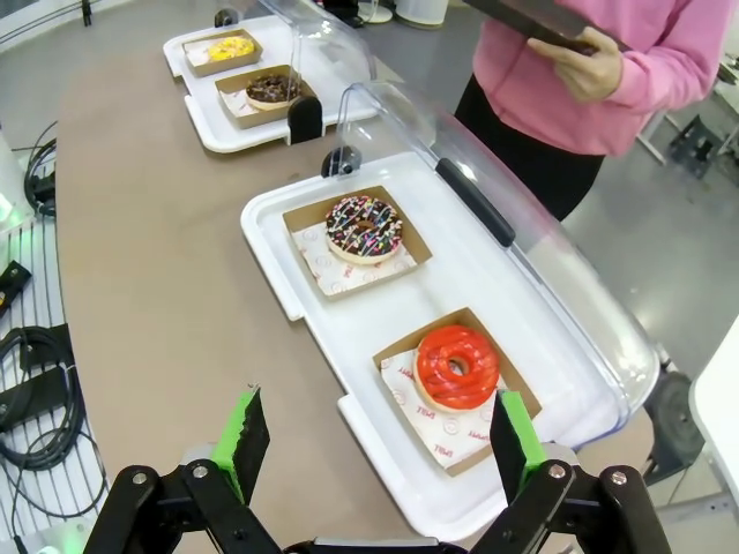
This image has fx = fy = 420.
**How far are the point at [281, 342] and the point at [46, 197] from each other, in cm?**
roughly 63.5 cm

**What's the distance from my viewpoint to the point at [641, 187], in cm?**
roughly 217.5 cm

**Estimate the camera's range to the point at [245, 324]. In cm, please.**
roughly 45.1 cm

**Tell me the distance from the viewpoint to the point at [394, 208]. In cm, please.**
roughly 52.6 cm

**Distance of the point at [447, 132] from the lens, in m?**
roughly 0.381 m

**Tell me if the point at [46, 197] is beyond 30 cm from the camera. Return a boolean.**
true

